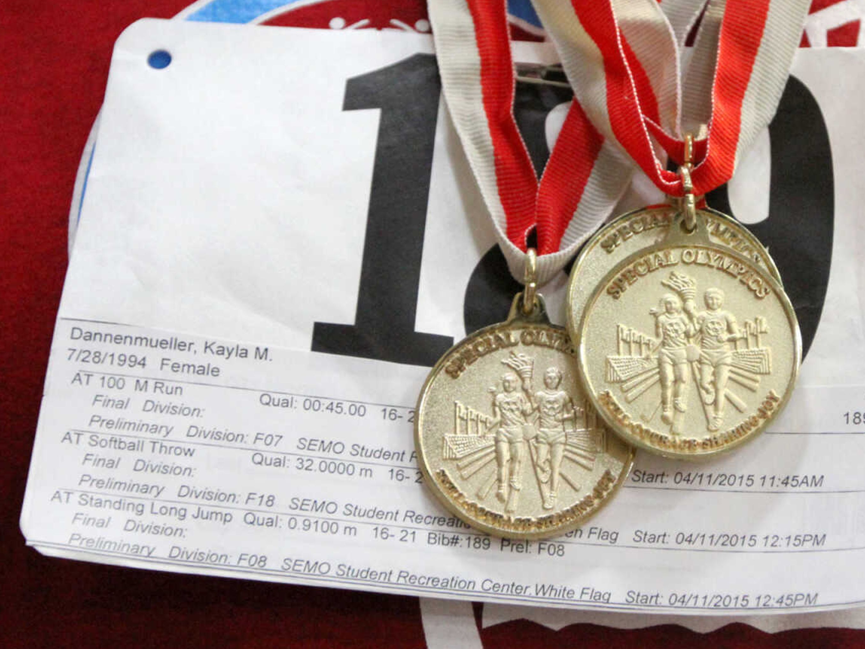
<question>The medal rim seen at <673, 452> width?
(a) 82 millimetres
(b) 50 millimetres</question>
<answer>b</answer>
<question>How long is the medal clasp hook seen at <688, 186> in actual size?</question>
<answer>23 millimetres</answer>
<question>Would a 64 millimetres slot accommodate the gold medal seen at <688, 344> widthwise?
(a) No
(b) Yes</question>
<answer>b</answer>
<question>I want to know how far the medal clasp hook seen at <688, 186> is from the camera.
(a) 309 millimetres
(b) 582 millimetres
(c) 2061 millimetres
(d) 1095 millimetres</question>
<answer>a</answer>
